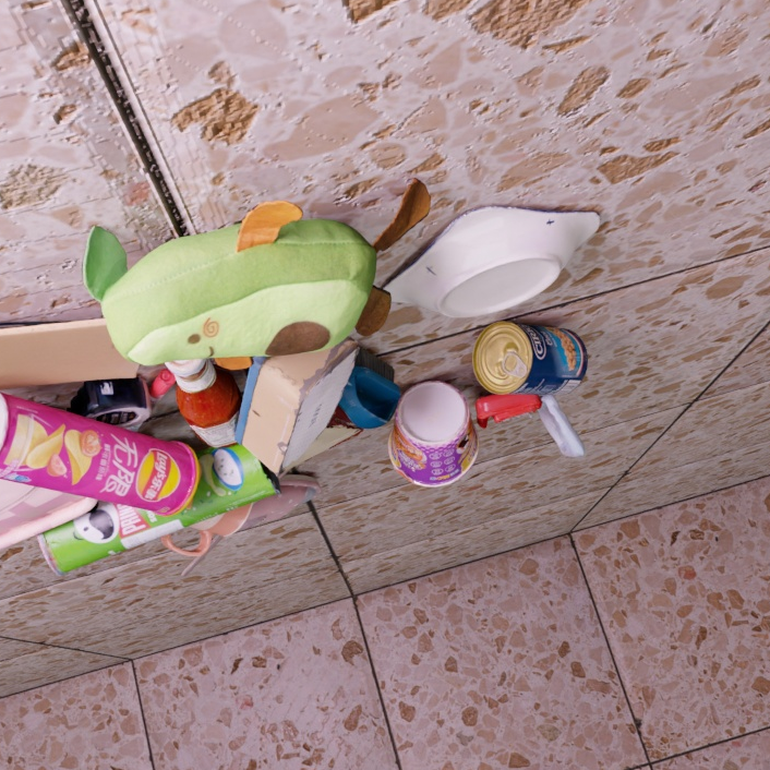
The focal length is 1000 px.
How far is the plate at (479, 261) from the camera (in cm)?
86.3
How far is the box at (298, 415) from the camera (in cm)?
89.7
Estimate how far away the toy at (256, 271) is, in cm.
70.6
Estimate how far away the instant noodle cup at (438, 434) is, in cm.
117.8
